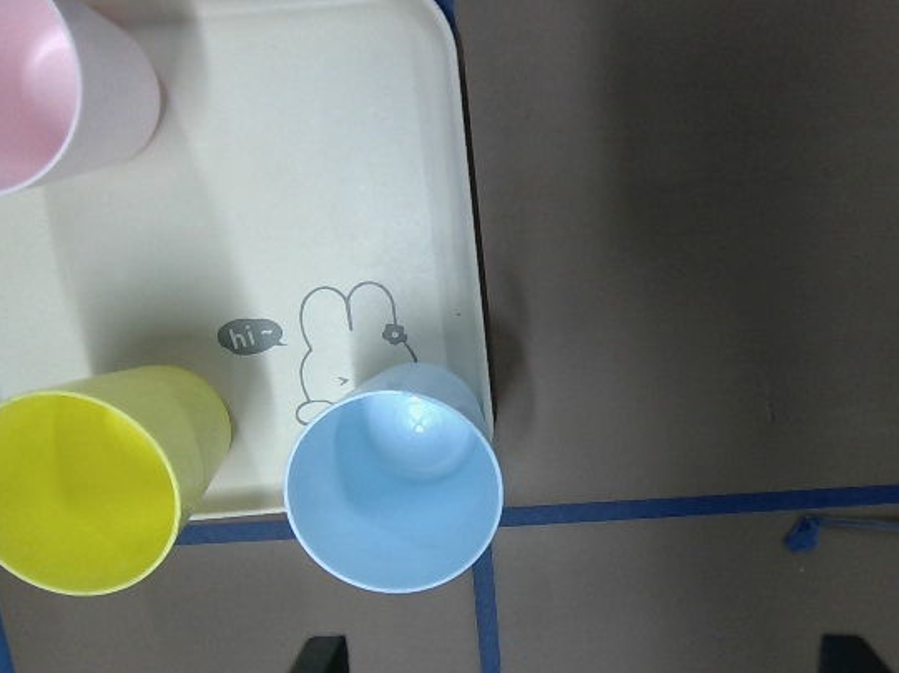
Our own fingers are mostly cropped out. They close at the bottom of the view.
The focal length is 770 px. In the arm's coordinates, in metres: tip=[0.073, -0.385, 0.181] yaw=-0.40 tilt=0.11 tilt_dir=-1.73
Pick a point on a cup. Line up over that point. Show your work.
Cup: at (107, 459)
Spot straight below the gripper: (549, 407)
Gap right in the picture ≈ -0.186 m
Gap up in the picture ≈ -0.008 m
Picture right, in the arm's axes = (cos(yaw), sin(yaw)) = (cos(-0.40), sin(-0.40)) = (0.921, -0.389)
Picture up, in the arm's axes = (-sin(yaw), cos(yaw)) = (0.389, 0.921)
Move = gap right * picture right + gap up * picture up = -0.186 * (0.921, -0.389) + (-0.008) * (0.389, 0.921) = (-0.174, 0.065) m
Target = tip + move = (0.073, -0.385) + (-0.174, 0.065) = (-0.101, -0.320) m
Length of the move = sqrt((-0.174)^2 + 0.065^2) = 0.186 m
Lined up before the move (within 0.02 m)? 0.186 >= 0.02, so no
